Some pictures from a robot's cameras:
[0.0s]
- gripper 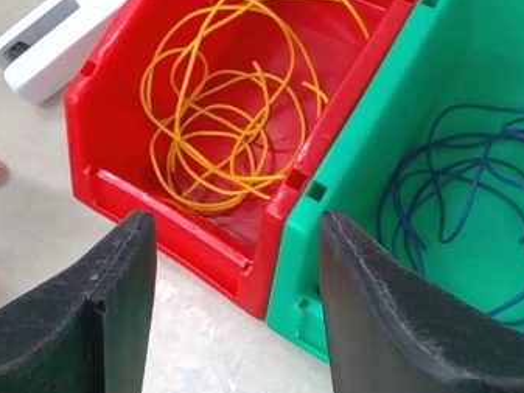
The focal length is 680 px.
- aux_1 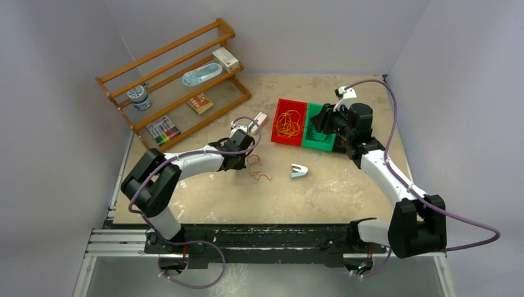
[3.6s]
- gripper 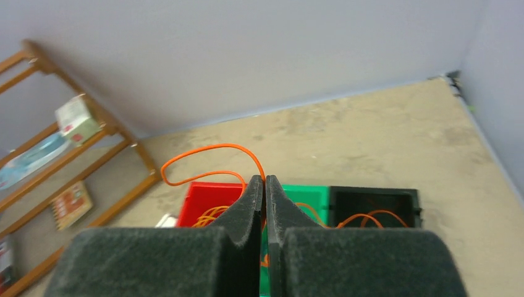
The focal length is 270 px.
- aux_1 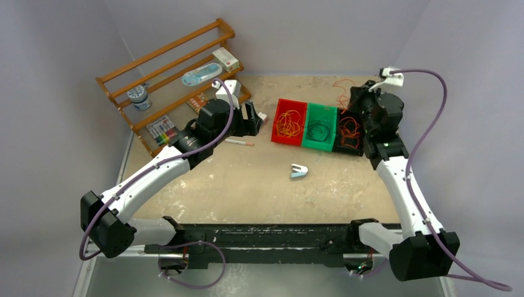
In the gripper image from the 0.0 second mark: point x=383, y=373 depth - 3.3 in
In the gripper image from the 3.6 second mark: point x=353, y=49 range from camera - 20.1 in
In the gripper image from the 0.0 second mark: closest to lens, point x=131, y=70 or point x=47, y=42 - Point x=131, y=70
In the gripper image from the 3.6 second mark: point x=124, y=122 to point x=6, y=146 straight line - 14.9 in
